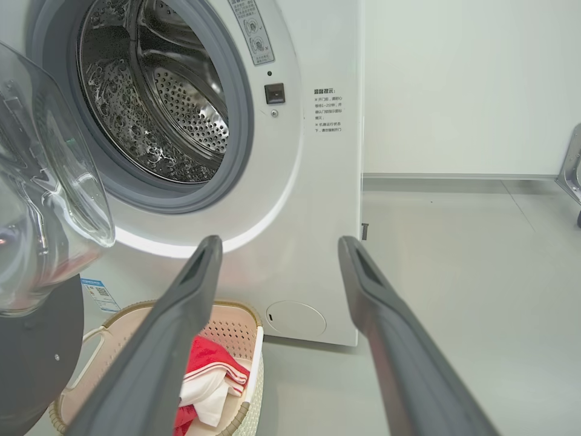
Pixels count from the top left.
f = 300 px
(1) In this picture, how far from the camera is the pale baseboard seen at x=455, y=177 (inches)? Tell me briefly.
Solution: 36.2 inches or so.
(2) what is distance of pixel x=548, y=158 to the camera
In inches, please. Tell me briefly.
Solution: The depth is 32.7 inches.
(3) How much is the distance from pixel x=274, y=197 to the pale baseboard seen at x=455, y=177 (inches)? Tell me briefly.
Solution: About 29.3 inches.
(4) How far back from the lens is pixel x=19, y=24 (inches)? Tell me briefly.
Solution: The depth is 12.5 inches.
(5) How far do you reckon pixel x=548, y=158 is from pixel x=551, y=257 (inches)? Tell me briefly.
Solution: Around 11.9 inches.
